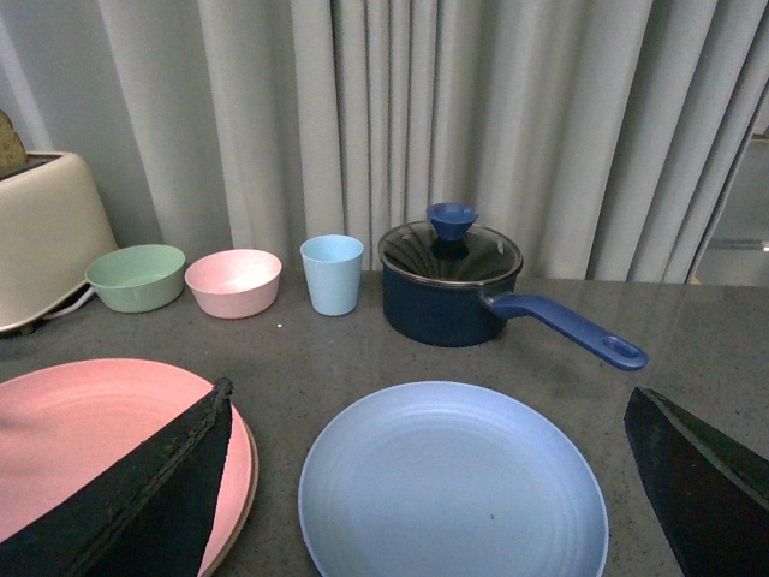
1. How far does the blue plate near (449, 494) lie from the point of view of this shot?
The z-distance from the camera to the blue plate near (449, 494) is 0.375 m.
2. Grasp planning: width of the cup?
The physical width of the cup comes out to 0.067 m.
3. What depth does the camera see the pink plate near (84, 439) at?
The distance from the camera to the pink plate near (84, 439) is 0.413 m.
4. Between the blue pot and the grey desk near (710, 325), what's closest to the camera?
Looking at the blue pot and the grey desk, the camera sits closer to the blue pot.
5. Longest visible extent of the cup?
The estimated length of the cup is 0.109 m.
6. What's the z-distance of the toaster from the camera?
Seen from the camera, the toaster lies at a depth of 0.560 m.
